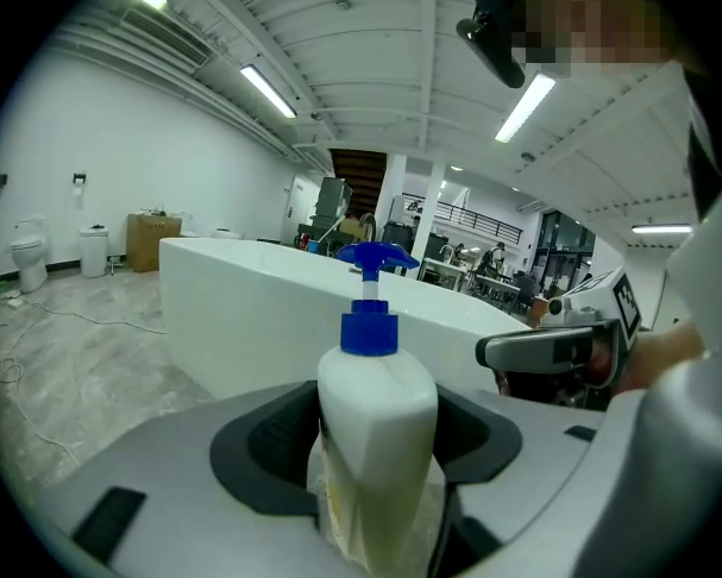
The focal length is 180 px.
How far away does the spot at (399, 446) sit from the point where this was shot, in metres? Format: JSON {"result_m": 0.082}
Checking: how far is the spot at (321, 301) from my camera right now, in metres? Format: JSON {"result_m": 0.345}
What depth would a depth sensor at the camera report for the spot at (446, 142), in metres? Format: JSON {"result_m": 2.408}
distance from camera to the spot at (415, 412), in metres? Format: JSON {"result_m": 0.084}
